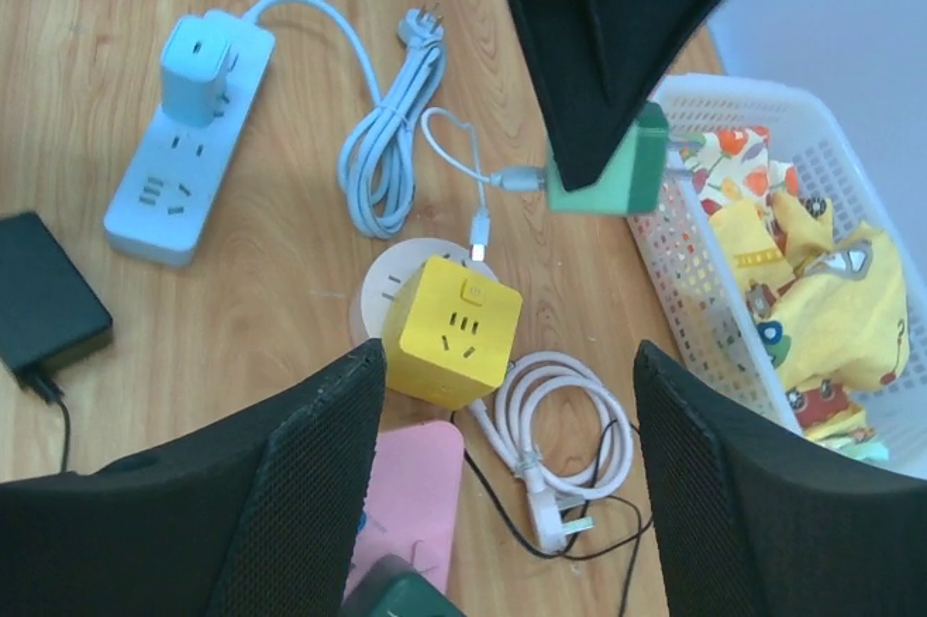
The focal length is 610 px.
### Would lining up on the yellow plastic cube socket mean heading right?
no

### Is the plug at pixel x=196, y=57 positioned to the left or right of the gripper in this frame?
left

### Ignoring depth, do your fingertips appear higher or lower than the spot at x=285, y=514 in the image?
higher

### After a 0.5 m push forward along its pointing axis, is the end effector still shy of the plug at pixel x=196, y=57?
no

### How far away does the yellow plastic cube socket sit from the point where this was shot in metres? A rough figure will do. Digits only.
0.31

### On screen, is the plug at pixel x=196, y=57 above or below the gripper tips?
above

